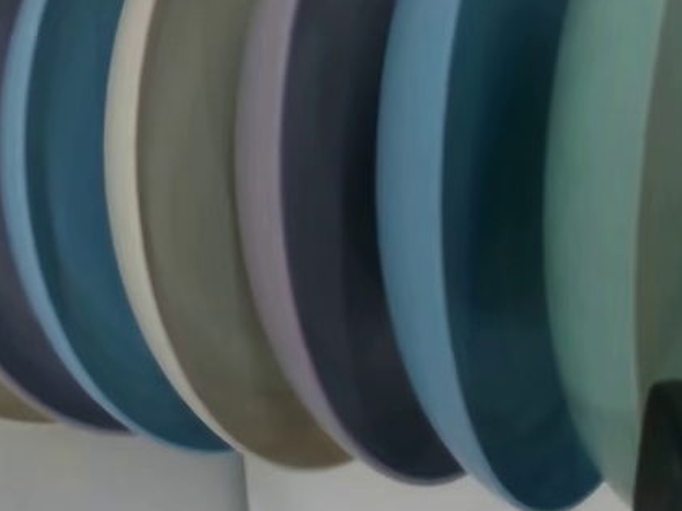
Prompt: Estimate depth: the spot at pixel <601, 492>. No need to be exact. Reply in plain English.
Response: The camera is separated from the spot at pixel <601, 492> by 16 inches.

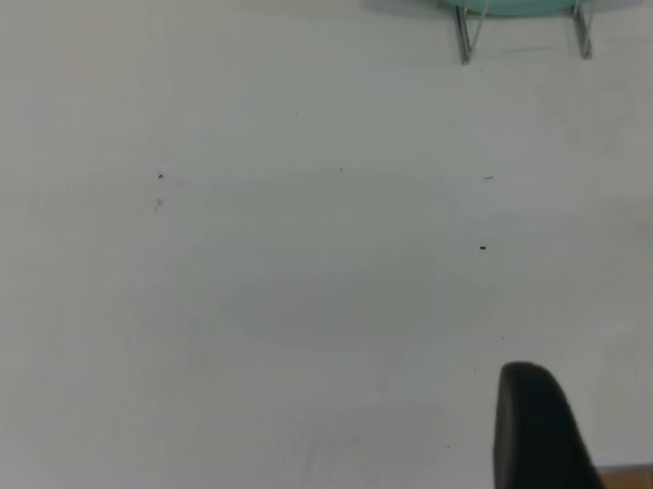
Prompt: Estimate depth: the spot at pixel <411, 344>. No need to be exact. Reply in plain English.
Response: The camera is separated from the spot at pixel <411, 344> by 18 inches.

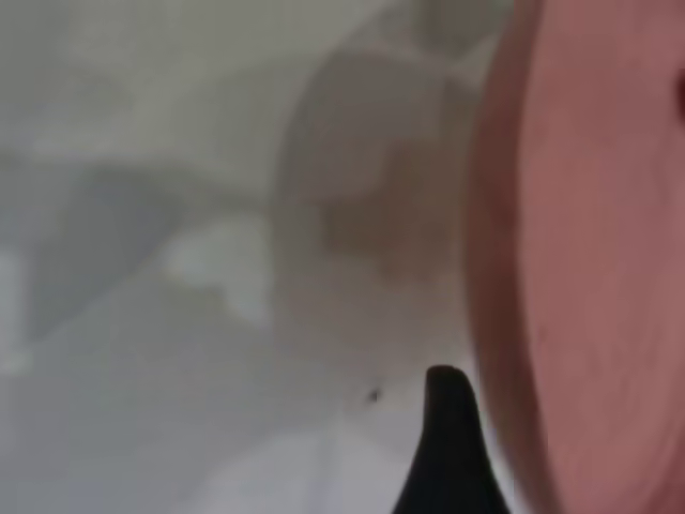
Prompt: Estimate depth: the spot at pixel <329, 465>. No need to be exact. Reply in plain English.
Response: The camera is separated from the spot at pixel <329, 465> by 11 inches.

